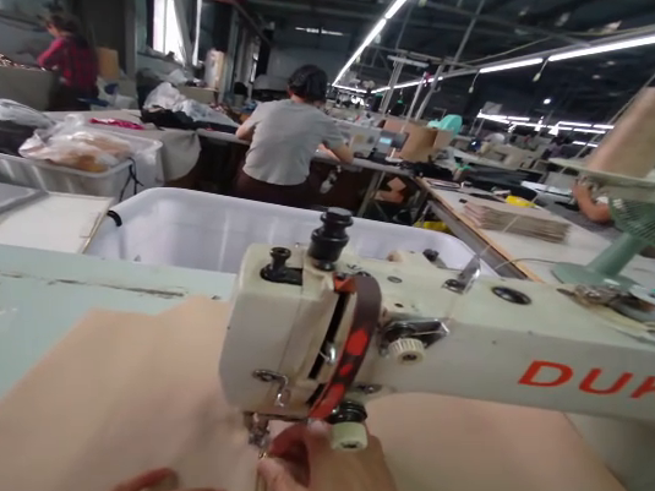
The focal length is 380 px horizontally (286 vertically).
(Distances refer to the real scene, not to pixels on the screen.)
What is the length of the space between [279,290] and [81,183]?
1.418 metres

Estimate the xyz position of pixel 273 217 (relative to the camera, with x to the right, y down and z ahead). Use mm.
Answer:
(-171, -117, 1191)

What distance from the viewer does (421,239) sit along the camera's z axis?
1184mm

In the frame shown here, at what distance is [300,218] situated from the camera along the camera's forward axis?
3.938ft

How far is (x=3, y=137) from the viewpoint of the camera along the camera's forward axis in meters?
1.293

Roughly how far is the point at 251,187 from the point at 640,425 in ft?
5.848

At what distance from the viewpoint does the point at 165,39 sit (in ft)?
22.351

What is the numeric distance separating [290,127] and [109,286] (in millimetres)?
1370

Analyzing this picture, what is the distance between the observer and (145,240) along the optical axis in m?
1.013

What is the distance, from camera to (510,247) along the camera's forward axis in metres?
1.324

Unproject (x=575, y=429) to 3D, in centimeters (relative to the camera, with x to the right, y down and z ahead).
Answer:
(21.0, 20.8, 31.4)

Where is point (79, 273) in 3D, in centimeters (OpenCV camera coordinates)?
(-32.0, 4.8, 47.0)

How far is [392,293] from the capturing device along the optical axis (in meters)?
0.183

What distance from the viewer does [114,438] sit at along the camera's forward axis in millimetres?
261

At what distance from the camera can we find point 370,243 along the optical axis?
123.3 centimetres
